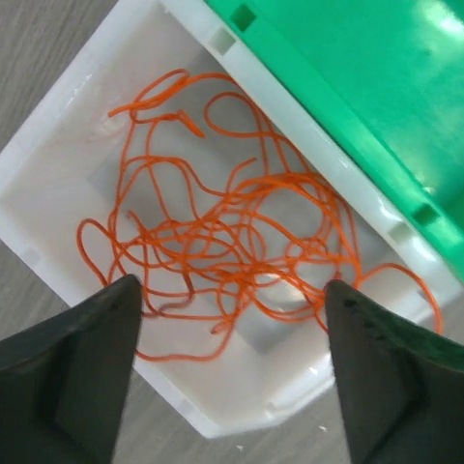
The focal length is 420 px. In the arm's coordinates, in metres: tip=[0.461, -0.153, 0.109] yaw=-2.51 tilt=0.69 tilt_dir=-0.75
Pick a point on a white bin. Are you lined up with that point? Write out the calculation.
White bin: at (43, 188)
Going straight down, the gripper lands at: (257, 237)
Offset right in the image ~ -0.084 m
Offset up in the image ~ 0.032 m
Image right, in the arm's axes = (cos(yaw), sin(yaw)) = (cos(-2.51), sin(-2.51)) = (-0.807, -0.590)
Image up, in the arm's axes = (-sin(yaw), cos(yaw)) = (0.590, -0.807)
Move = offset right * image right + offset up * image up = -0.084 * (-0.807, -0.590) + 0.032 * (0.590, -0.807) = (0.087, 0.024) m
New position = tip + move = (0.461, -0.153) + (0.087, 0.024) = (0.548, -0.129) m
Distance to move = sqrt(0.087**2 + 0.024**2) = 0.090 m
Lined up (within 0.02 m)? 0.090 >= 0.02, so no
